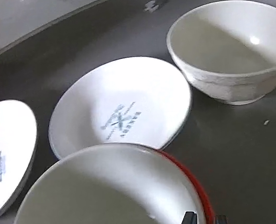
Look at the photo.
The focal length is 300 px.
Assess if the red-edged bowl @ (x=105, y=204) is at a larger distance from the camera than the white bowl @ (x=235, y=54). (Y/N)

N

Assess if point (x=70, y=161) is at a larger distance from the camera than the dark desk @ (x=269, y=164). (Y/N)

N

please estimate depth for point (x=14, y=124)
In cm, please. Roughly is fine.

41 centimetres

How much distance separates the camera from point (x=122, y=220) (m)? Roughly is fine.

0.21 metres

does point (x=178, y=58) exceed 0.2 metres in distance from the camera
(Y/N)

Y

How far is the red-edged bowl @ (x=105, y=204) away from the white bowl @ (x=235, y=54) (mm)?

277 millimetres

